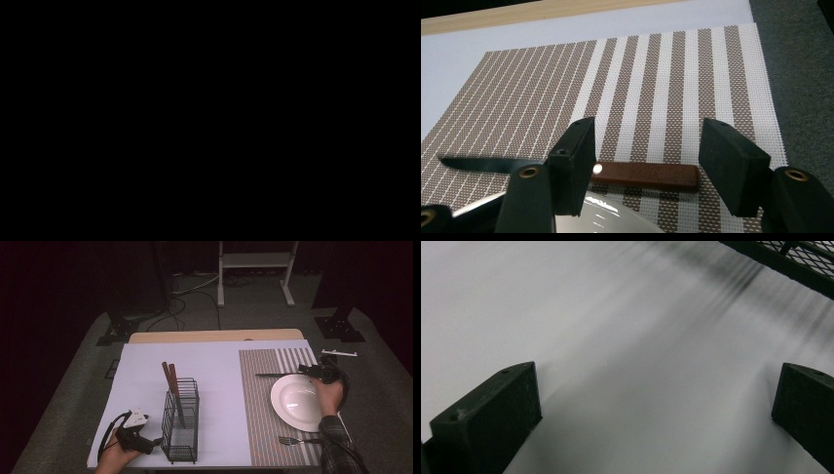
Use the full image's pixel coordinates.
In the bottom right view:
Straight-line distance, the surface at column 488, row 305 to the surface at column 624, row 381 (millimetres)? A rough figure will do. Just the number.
87
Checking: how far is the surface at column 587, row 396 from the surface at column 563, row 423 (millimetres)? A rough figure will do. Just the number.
15
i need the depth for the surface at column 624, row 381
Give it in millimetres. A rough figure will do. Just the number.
111
